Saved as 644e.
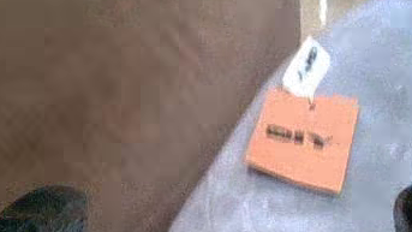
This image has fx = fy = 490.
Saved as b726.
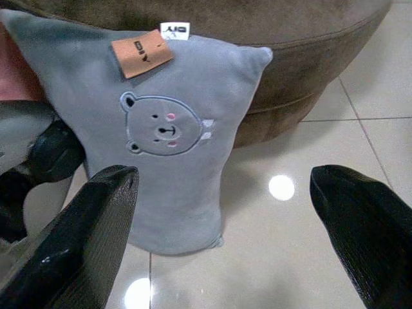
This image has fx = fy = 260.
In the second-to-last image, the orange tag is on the right.
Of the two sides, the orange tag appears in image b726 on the left.
